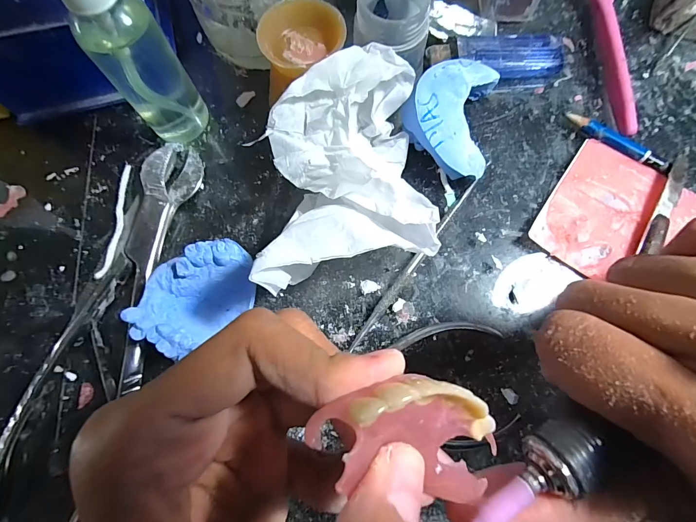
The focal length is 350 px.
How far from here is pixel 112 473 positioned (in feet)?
0.237

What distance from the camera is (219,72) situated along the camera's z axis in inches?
8.94

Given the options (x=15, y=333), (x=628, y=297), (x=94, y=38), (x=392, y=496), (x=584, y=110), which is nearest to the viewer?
(x=392, y=496)

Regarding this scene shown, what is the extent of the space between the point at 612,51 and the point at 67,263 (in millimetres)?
338

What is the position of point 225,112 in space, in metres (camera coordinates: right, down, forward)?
(-0.076, -0.092, 0.221)

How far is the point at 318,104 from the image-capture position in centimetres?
17.5

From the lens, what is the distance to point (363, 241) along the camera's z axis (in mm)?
151

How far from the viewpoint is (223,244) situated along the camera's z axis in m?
0.175

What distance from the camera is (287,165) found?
0.163 m

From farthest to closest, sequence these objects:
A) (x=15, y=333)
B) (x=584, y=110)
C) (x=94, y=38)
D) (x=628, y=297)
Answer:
1. (x=584, y=110)
2. (x=15, y=333)
3. (x=94, y=38)
4. (x=628, y=297)

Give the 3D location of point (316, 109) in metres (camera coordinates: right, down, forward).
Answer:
(-0.016, -0.075, 0.175)

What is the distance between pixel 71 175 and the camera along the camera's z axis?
21.2 cm

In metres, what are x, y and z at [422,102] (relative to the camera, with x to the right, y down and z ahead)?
(0.039, -0.082, 0.185)

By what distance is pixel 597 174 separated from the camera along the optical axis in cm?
20.0

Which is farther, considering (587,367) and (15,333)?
(15,333)

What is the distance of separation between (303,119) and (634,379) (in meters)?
0.161

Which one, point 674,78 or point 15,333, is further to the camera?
point 674,78

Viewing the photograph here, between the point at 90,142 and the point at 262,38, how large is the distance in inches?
5.04

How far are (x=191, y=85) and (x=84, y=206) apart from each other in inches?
3.69

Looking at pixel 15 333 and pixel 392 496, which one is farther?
pixel 15 333

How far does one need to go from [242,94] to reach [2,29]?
4.38 inches

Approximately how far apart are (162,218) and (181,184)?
23 millimetres

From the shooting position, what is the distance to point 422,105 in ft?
0.606
